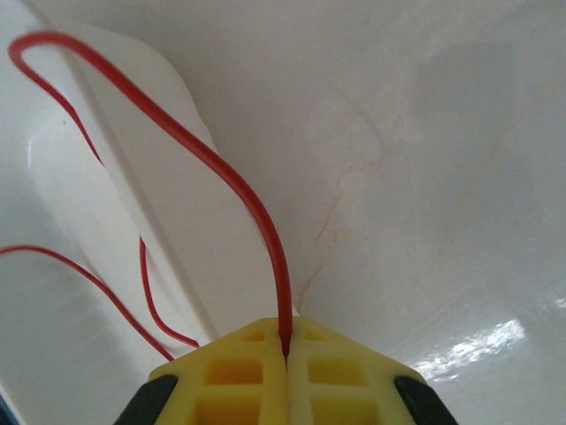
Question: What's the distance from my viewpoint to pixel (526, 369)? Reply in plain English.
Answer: From the viewpoint of this photo, pixel (526, 369) is 12.7 centimetres away.

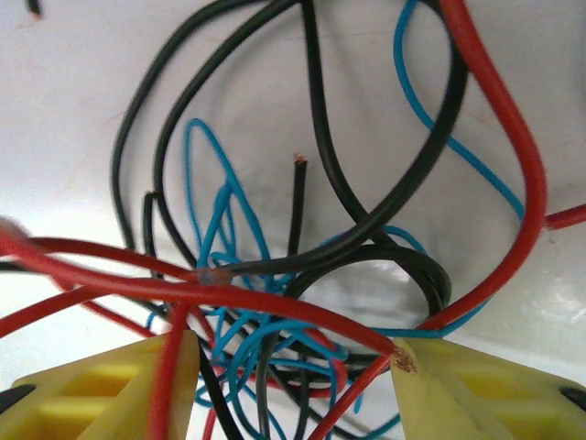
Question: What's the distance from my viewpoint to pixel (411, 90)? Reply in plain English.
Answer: From the viewpoint of this photo, pixel (411, 90) is 8.0 centimetres away.

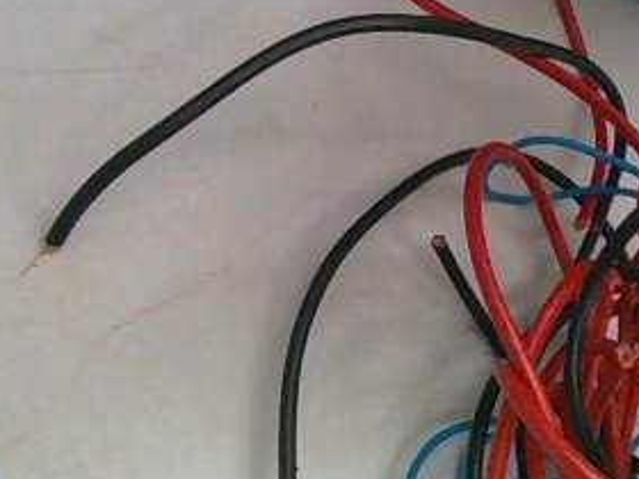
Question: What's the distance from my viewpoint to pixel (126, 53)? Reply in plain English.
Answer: From the viewpoint of this photo, pixel (126, 53) is 17.2 centimetres away.

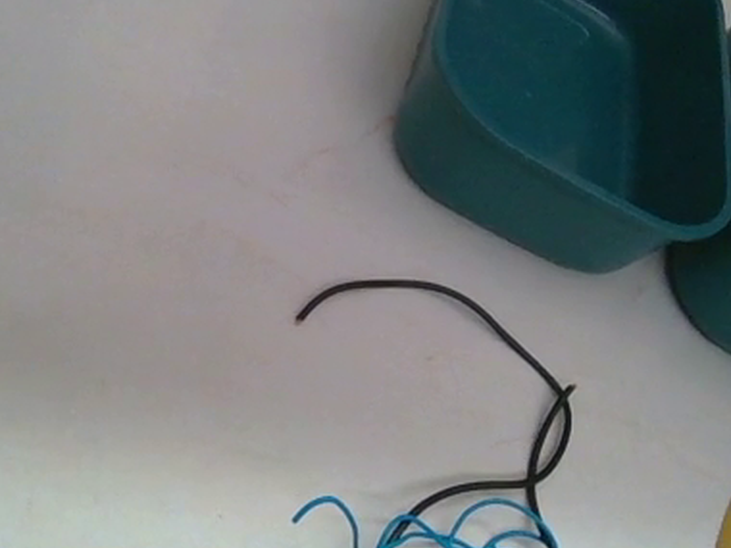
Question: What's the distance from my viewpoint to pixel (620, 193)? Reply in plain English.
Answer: From the viewpoint of this photo, pixel (620, 193) is 42.4 centimetres away.

